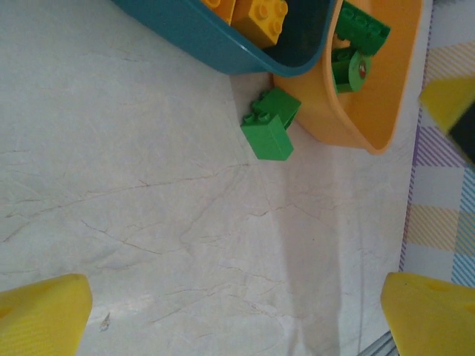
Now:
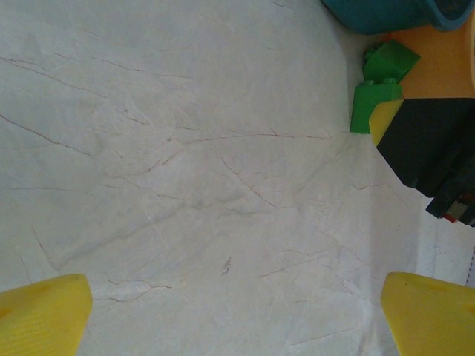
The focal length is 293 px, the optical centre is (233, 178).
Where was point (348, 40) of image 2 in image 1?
[223, 79]
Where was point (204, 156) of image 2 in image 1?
[58, 222]
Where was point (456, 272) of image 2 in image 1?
[386, 267]
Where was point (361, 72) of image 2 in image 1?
[244, 106]
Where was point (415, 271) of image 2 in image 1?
[341, 277]
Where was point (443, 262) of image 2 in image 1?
[370, 261]
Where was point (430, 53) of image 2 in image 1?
[303, 87]
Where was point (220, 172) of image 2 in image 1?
[81, 234]
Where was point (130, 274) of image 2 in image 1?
out of view
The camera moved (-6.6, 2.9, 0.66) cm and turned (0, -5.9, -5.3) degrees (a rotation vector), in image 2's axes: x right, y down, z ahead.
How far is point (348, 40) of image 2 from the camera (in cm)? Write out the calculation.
Same point in image 1: (223, 79)
Lens distortion: small
With the camera's turn undone = (223, 79) rotated by (0, 5.9, 5.3) degrees = (262, 80)
Shift in x = 262 - 348 = -86 px
Pixels from centre = 262 - 233 = 29 px
Depth = (focal length · move right - pixels from centre · move ahead) / shift = (293 · (-6.6) - 29 · 0.66) / (-86) = (-1933.8 - 19.14) / (-86) = -1952.94 / (-86) = 22.7 cm
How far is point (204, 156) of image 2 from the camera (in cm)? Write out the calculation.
Same point in image 1: (58, 222)
Lens distortion: small
With the camera's turn undone = (58, 222) rotated by (0, 5.9, 5.3) degrees = (94, 206)
Shift in x = 94 - 204 = -110 px
Pixels from centre = 94 - 233 = -139 px
Depth = (focal length · move right - pixels from centre · move ahead) / shift = (293 · (-6.6) - (-139) · 0.66) / (-110) = (-1933.8 - (-91.74)) / (-110) = -1842.06 / (-110) = 16.7 cm
